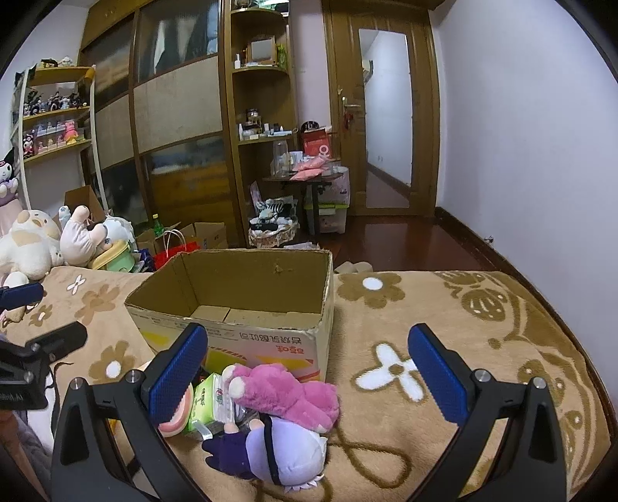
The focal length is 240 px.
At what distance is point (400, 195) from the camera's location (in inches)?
76.11

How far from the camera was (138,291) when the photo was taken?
246 mm

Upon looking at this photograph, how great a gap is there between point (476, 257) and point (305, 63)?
1.885 meters

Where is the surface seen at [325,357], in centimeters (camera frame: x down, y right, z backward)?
(10.6, 1.8, -23.5)

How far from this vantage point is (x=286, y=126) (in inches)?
52.99

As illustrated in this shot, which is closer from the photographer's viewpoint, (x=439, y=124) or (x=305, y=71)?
(x=305, y=71)

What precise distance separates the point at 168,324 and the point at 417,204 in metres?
2.099

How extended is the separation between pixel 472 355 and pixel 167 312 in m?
0.430

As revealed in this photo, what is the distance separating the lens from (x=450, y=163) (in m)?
1.620

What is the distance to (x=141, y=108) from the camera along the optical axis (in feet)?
3.322

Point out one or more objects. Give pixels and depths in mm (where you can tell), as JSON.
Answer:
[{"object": "pink bear", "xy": [286, 394], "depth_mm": 175}, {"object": "door", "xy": [386, 116], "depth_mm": 1610}, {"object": "purple doll", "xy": [282, 452], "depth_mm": 139}, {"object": "small table", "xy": [309, 182]}, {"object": "green tissue pack", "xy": [207, 402], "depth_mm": 177}]

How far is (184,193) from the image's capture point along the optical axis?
1.390m

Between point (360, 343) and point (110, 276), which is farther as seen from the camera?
point (110, 276)

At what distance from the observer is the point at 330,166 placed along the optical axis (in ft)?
3.798

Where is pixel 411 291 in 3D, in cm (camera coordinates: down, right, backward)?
(5.9, 17.4, -37.5)

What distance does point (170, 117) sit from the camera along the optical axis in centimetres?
106.7

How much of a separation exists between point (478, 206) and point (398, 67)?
1273mm
